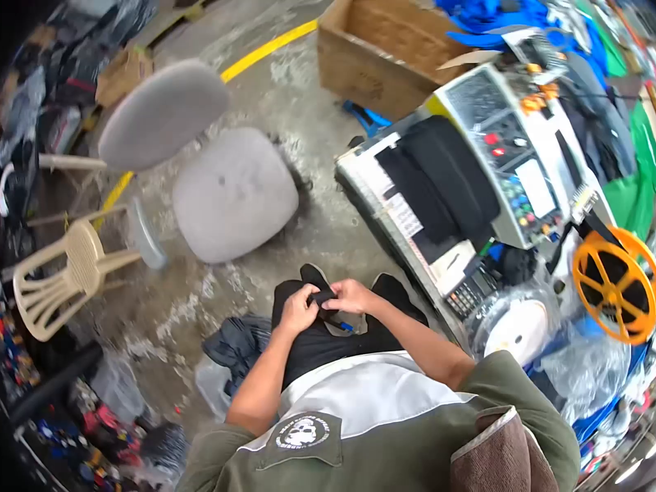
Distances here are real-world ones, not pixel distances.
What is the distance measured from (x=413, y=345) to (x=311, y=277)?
2.787 ft

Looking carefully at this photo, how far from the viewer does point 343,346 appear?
62.1cm

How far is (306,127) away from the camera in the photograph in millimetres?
1194

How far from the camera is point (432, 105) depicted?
1.426 feet

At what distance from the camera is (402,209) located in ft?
1.843

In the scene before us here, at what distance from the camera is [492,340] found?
0.523 metres

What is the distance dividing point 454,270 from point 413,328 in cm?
19.9

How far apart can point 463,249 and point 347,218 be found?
74.8 centimetres

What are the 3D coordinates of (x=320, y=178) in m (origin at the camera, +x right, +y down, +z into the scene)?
(-0.040, -0.342, 1.241)

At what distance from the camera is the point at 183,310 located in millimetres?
1399

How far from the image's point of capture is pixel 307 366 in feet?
1.854

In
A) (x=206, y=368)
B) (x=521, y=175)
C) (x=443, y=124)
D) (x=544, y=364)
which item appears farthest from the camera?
(x=521, y=175)

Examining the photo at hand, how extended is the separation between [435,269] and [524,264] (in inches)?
9.97

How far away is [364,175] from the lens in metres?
0.545

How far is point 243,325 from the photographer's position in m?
1.012

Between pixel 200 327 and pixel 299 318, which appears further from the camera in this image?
pixel 200 327

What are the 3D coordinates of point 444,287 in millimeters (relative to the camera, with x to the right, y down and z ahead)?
(293, 105, 582)

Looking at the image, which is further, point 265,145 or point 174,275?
point 174,275

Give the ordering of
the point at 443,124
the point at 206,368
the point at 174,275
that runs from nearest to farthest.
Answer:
1. the point at 443,124
2. the point at 206,368
3. the point at 174,275

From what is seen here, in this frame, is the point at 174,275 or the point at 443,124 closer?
the point at 443,124

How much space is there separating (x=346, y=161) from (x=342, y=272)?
851 mm

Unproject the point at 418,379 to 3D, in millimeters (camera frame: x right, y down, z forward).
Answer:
(132, 199, 319)

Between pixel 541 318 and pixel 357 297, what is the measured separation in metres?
0.548
